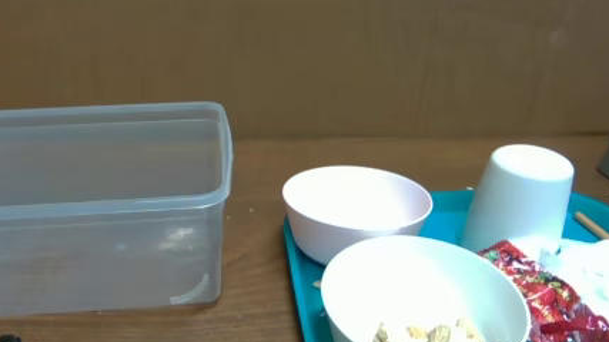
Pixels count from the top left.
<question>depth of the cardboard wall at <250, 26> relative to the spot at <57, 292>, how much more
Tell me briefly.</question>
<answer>Approximately 24.1 centimetres.</answer>
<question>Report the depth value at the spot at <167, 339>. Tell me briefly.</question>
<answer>30.2 centimetres, roughly.</answer>
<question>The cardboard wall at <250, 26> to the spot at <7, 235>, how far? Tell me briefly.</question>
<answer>36.7 centimetres or so.</answer>
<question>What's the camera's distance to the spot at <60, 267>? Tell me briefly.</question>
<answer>Around 29.2 centimetres.</answer>
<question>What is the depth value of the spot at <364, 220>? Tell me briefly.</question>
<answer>Its depth is about 43.1 centimetres.</answer>
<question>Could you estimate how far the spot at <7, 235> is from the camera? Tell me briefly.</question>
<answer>Close to 27.1 centimetres.</answer>
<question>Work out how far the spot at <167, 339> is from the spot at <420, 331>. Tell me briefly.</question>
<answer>It comes to 16.7 centimetres.</answer>
